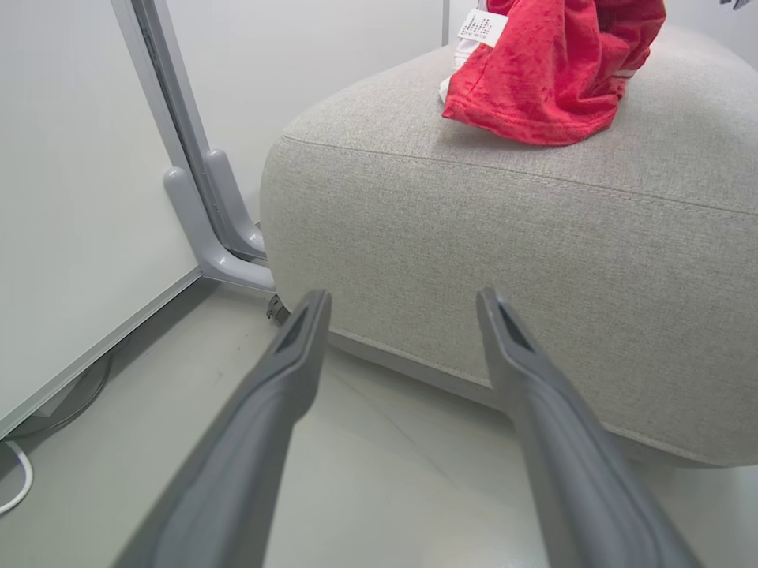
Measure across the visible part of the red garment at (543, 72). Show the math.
Real size ≈ 14.4 cm
Opposite edges: (455, 72), (632, 72)
Size in pixels = 632 - 455 = 177 px
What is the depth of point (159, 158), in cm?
52.6
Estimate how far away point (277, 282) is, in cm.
47.0
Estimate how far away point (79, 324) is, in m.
0.473
